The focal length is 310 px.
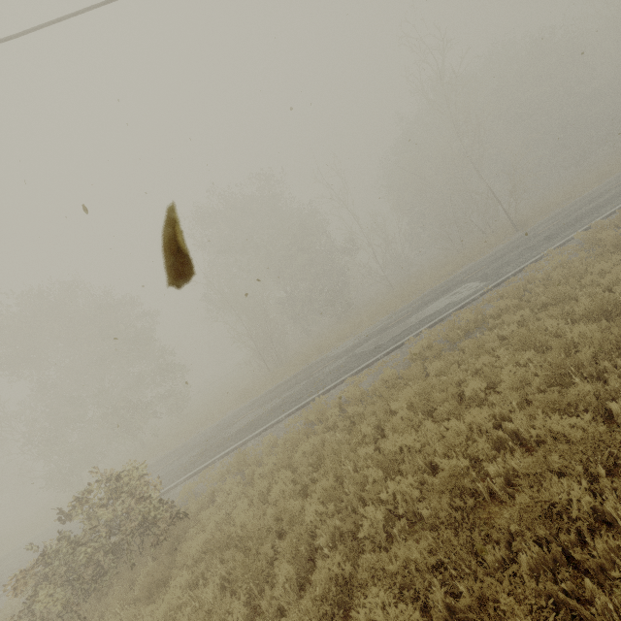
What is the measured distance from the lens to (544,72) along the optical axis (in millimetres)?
31203

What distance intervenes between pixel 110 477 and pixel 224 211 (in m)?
24.6

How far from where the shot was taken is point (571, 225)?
599 inches

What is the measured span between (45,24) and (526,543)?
11.6m

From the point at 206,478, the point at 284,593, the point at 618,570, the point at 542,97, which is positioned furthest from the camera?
the point at 542,97

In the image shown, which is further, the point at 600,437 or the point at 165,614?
the point at 165,614

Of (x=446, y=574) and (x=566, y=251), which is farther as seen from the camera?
(x=566, y=251)

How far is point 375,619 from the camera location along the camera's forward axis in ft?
11.6

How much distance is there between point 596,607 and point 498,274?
45.7 feet

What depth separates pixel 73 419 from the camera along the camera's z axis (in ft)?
76.2

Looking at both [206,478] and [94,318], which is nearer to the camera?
[206,478]

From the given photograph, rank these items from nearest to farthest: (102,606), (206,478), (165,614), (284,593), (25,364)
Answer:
(284,593), (165,614), (102,606), (206,478), (25,364)

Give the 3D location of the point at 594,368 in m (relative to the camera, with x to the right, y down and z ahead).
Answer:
(5.15, 1.05, 5.64)

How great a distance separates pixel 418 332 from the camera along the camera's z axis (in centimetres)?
1351

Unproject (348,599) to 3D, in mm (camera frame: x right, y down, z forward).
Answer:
(544, 4096, 4406)

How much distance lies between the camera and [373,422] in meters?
8.38

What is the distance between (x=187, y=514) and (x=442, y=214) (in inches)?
1120

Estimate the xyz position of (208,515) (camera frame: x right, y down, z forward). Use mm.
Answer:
(-2720, 5453, 8250)

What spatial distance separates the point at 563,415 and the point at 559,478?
1088mm

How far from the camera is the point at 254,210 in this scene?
30.1 m

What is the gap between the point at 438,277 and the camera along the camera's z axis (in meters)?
23.4

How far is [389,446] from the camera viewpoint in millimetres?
6508
